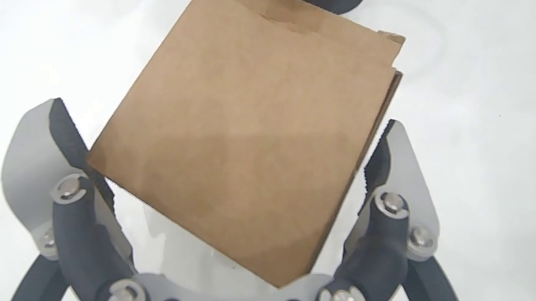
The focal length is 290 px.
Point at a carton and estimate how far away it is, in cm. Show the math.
Location: (255, 124)
Opposite edges: (157, 49), (356, 173)
Size in pixels = sqrt((356 - 157)^2 + (173 - 49)^2) = 234 px
Real size: about 8.0 cm
Depth = focal length * real size / size in pixels = 290 * 8.0 / 234 = 9.9 cm
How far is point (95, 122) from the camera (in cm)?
19.1
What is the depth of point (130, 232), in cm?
16.6
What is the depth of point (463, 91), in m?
0.17
